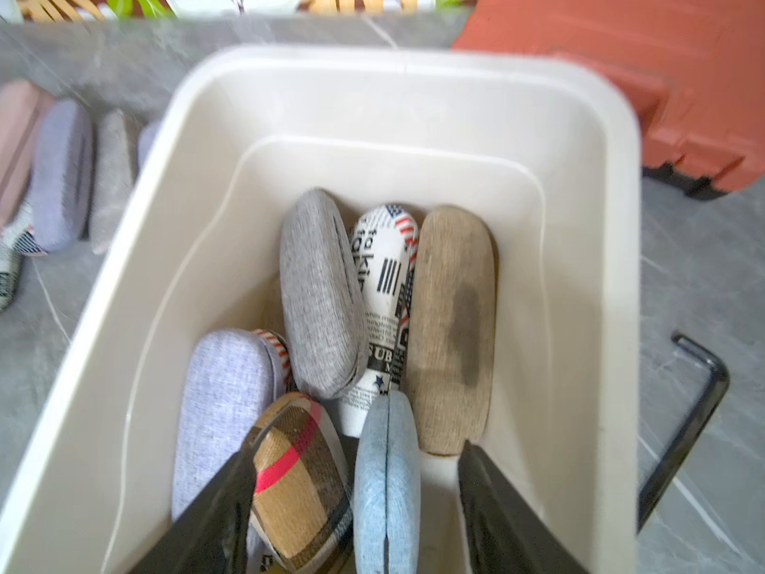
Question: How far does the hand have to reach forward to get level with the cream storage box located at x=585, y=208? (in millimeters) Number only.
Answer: 81

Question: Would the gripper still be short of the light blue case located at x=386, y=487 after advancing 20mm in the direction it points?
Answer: Yes

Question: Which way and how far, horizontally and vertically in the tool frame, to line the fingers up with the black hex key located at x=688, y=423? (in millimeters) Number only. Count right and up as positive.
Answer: 263, -111

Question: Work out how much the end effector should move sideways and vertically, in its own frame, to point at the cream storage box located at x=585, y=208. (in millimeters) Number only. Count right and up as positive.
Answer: 105, 53

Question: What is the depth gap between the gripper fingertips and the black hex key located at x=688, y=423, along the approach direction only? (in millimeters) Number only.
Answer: 118

